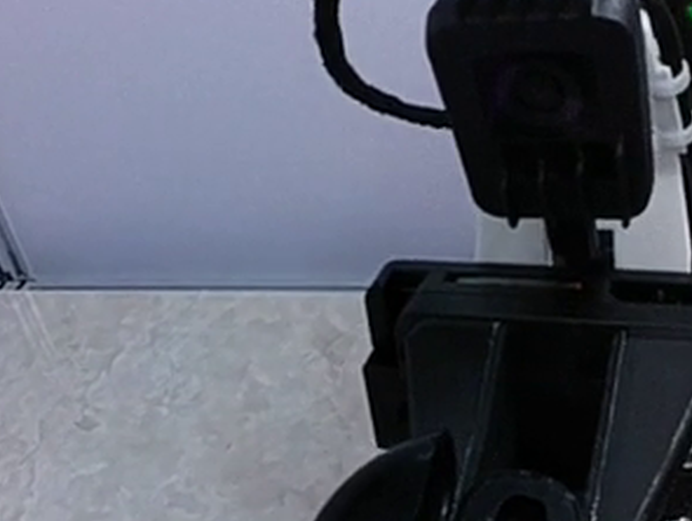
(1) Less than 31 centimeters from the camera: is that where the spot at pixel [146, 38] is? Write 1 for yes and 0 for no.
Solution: 0
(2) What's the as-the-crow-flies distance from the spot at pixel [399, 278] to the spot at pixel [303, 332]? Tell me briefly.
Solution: Close to 48.3 centimeters.
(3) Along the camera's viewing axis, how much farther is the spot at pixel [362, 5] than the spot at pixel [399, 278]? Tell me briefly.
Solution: 45.2 centimeters, approximately.
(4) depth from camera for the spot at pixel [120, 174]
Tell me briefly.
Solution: Around 80.7 centimeters.
